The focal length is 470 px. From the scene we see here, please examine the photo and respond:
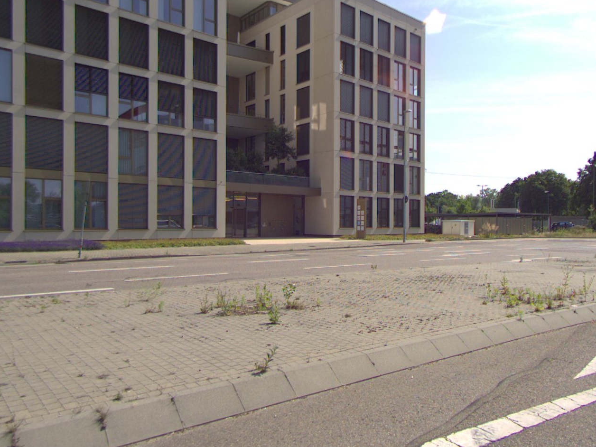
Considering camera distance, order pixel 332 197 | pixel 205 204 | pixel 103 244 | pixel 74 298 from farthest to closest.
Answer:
pixel 332 197
pixel 205 204
pixel 103 244
pixel 74 298

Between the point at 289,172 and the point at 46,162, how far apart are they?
21.7m

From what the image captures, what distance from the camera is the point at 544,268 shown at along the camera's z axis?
40.0ft

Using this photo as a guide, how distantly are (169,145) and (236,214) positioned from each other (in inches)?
755

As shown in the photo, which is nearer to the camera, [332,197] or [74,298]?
[74,298]

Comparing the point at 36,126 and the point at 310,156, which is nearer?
the point at 36,126

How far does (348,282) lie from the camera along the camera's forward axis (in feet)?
29.9

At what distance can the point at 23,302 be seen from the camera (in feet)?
21.0

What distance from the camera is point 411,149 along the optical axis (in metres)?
52.4

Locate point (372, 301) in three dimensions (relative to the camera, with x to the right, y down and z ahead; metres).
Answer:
(1.14, 1.14, 7.14)

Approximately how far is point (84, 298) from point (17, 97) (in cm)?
2516

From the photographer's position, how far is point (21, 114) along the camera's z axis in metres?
27.0

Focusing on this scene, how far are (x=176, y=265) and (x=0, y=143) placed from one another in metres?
19.2

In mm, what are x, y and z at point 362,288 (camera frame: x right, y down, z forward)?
(1133, 1099, 8218)

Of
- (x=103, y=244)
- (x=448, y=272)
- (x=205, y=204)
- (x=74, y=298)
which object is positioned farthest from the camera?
(x=205, y=204)

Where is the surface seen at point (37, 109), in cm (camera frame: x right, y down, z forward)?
(-1543, -650, 2750)

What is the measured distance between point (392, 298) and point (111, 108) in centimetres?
2803

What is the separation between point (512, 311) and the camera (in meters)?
6.41

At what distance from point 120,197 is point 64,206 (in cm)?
351

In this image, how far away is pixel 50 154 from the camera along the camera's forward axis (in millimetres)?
28186

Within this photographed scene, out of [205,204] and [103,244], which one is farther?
[205,204]

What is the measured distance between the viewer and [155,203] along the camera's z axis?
32.6 metres

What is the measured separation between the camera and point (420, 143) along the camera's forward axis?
173 ft
